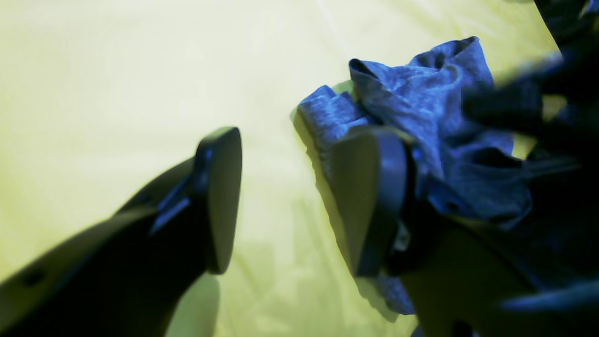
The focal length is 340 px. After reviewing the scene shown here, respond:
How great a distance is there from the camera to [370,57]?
1.058ft

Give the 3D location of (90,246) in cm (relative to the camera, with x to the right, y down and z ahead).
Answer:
(-3.8, 1.4, 6.3)

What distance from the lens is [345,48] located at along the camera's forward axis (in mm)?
306

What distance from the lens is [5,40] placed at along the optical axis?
0.554 ft

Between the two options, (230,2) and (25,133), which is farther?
(230,2)

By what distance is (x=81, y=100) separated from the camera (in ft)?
0.59

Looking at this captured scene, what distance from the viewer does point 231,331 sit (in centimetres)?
19.2

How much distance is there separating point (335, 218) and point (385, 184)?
0.17 metres

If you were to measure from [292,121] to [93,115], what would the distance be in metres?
0.13

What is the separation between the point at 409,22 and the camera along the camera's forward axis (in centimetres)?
37.7

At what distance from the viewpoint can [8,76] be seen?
0.544ft

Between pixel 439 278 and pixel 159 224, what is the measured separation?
6.5 centimetres

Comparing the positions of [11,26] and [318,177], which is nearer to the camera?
[11,26]

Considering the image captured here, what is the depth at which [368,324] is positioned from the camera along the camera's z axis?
245 mm

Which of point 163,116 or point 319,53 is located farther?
point 319,53

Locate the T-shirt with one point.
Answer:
(432,97)

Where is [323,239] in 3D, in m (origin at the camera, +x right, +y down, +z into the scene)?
(0.017, 0.050, 0.242)

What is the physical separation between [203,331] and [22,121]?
137 millimetres
